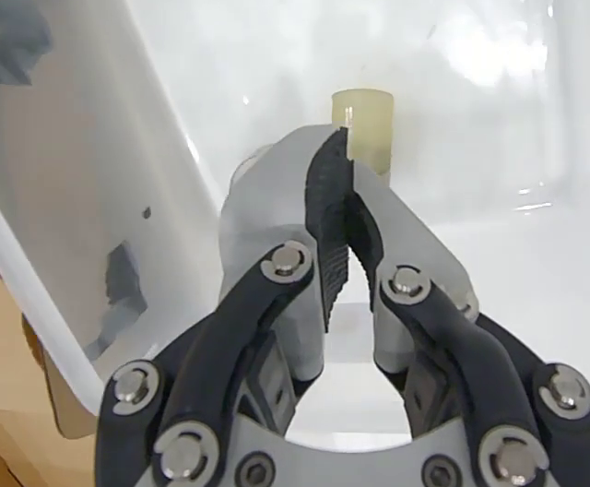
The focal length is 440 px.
How distant is the point at <395, 260> from the cream plug at <366, 124>? Use centimetres. Leave out the unit.
8.5
Is the point at <400, 211> nearer the camera than the point at <264, 5> is? Yes or no?
yes
what is distance of the cream plug at <366, 124> to the camera
Use centimetres. Leave out the unit.
16.7
